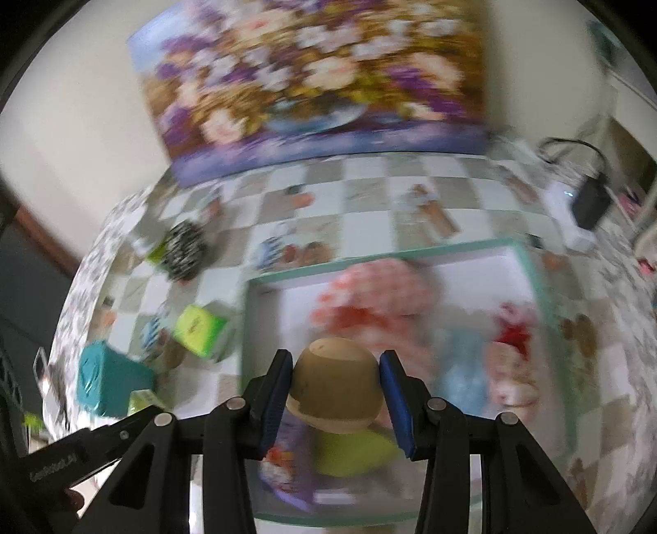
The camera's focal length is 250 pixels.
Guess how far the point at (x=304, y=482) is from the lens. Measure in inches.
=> About 5.5 in from the camera.
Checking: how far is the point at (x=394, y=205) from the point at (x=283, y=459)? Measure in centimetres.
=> Around 29.1 cm.
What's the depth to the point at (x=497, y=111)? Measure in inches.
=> Maybe 12.7 in.
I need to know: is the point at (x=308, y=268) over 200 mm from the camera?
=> yes
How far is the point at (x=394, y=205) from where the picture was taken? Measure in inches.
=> Roughly 11.7 in from the viewpoint.
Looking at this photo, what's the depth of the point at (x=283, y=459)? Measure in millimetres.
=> The depth is 147 mm.
